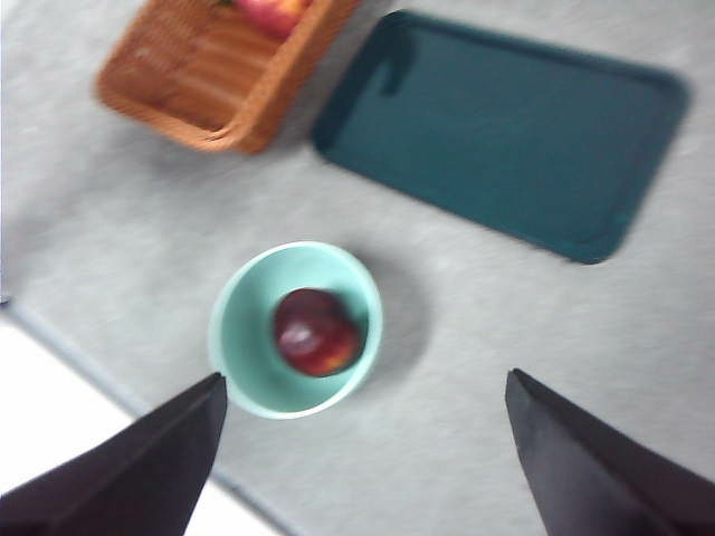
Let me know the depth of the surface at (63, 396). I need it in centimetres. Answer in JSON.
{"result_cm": 43.8}
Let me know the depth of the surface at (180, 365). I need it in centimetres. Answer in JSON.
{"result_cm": 41.5}
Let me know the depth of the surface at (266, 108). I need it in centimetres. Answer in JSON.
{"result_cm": 42.9}
